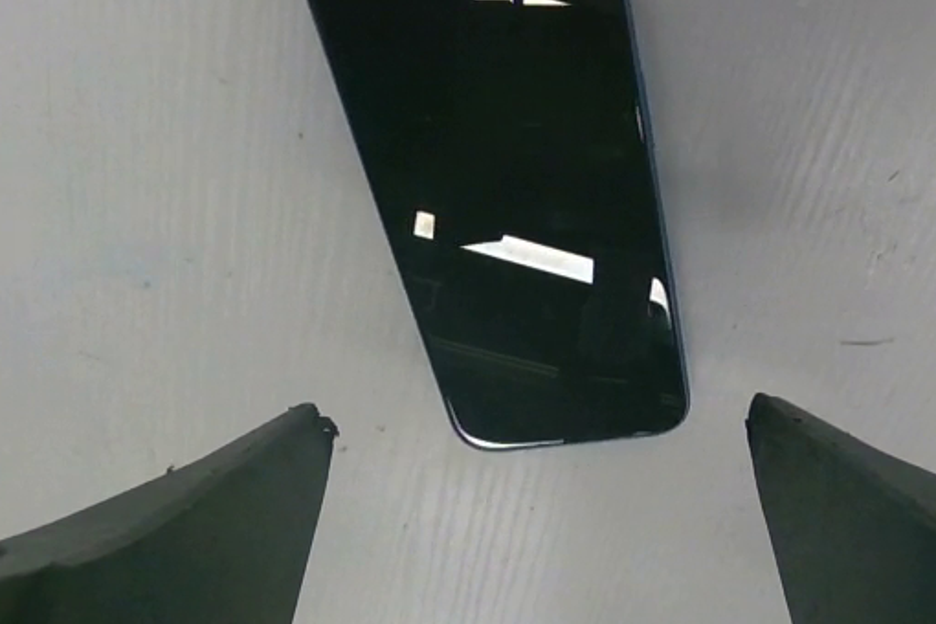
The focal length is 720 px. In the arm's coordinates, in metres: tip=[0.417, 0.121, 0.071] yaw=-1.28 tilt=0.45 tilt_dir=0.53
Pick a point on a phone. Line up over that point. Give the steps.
Phone: at (470, 2)
Where the gripper would land: (560, 314)
Error right in the picture ≈ -0.019 m
Error up in the picture ≈ 0.078 m
Picture right, in the arm's axes = (cos(yaw), sin(yaw)) = (cos(-1.28), sin(-1.28)) = (0.287, -0.958)
Picture up, in the arm's axes = (-sin(yaw), cos(yaw)) = (0.958, 0.287)
Move = error right * picture right + error up * picture up = -0.019 * (0.287, -0.958) + 0.078 * (0.958, 0.287) = (0.069, 0.041) m
New position = tip + move = (0.417, 0.121) + (0.069, 0.041) = (0.486, 0.162) m
Length of the move = sqrt(0.069^2 + 0.041^2) = 0.080 m
Already lined up (within 0.02 m)? 0.080 >= 0.02, so no
